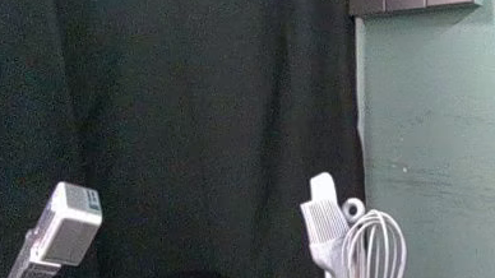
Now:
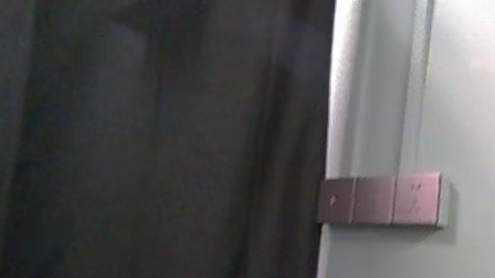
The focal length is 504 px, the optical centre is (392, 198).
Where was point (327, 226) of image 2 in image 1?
[360, 18]
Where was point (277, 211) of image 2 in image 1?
[309, 6]
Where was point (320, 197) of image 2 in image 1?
out of view
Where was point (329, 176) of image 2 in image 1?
out of view
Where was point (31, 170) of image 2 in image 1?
out of view
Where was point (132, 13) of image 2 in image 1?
out of view
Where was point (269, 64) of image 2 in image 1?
out of view
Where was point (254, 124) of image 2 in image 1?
out of view
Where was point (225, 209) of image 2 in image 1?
[258, 9]
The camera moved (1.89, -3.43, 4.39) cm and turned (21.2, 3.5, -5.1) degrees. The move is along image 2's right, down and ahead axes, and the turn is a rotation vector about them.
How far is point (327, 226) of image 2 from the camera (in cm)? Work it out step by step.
Match in image 1: (360, 18)
Lens distortion: small
With the camera's turn undone = (360, 18) rotated by (-21.2, -3.5, 5.1) degrees = (339, 208)
Disparity in y = 208 − 226 = -18 px
Pixels from centre = 208 − 198 = 10 px
Depth = (focal length × move down − pixels from centre × move ahead) ÷ disparity = (504 × (-3.43) − 10 × 4.39) ÷ (-18) = (-1728.72 − 43.9) ÷ (-18) = -1772.62 ÷ (-18) = 98.5 cm
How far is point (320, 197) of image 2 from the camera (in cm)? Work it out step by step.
Match in image 1: out of view, so can't triangulate
Depth ≈ 95.1 cm
